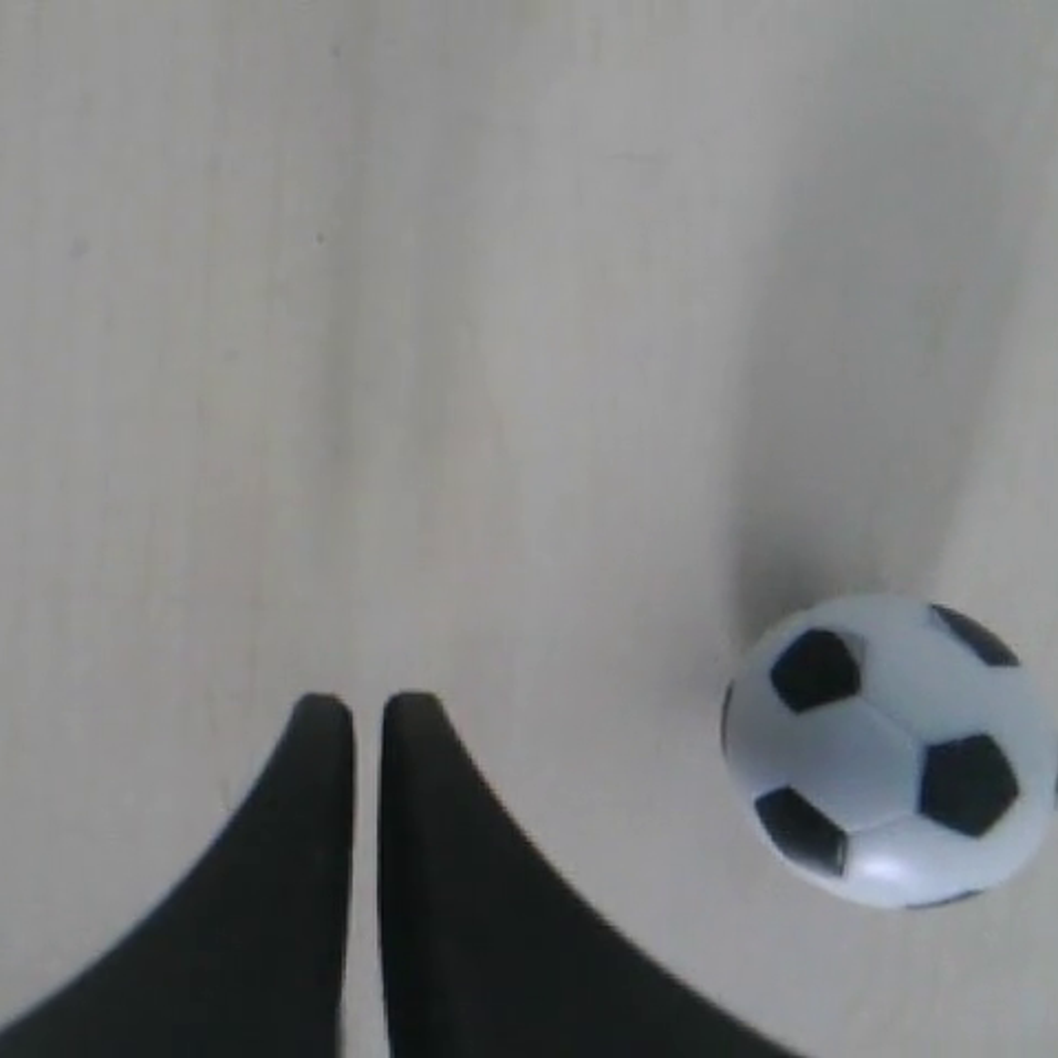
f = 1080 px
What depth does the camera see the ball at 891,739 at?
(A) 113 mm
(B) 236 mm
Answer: A
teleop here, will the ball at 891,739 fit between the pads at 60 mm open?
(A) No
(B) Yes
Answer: B
